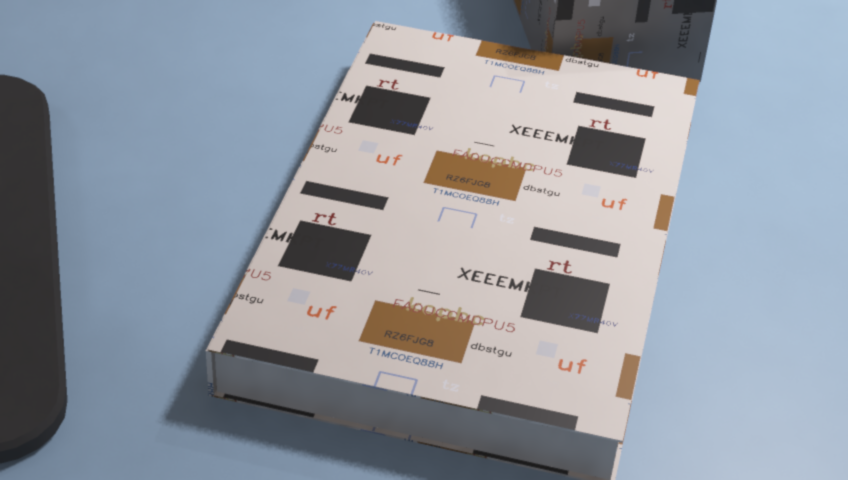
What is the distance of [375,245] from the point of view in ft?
1.940

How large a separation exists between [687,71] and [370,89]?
15.2 cm

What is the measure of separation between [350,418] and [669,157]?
18.1 centimetres

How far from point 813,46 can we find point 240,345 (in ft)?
1.133

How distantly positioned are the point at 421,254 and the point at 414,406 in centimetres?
7.0

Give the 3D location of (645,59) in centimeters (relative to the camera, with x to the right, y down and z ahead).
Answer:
(10.0, -8.1, 70.7)

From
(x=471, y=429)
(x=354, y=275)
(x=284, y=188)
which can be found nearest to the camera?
(x=471, y=429)

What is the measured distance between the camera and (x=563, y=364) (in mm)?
549

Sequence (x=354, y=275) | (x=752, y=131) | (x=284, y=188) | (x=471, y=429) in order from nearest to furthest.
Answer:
(x=471, y=429) → (x=354, y=275) → (x=284, y=188) → (x=752, y=131)

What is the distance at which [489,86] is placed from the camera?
67.1 centimetres

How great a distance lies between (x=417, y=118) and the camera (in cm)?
65.2

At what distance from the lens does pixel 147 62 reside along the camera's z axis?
0.714m

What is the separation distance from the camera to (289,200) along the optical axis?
609 millimetres

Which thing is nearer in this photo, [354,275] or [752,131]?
[354,275]

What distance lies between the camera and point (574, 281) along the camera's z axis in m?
0.581

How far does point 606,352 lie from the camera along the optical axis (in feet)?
1.819

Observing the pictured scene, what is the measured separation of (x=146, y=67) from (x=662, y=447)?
30.3 centimetres

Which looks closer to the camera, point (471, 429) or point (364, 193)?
point (471, 429)

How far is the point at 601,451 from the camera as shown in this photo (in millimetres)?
533

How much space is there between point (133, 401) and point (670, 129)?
0.820ft

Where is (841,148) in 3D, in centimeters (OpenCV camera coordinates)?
(18.4, -4.0, 68.9)

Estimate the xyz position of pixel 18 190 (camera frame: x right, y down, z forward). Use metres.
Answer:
(-0.162, -0.020, 0.628)
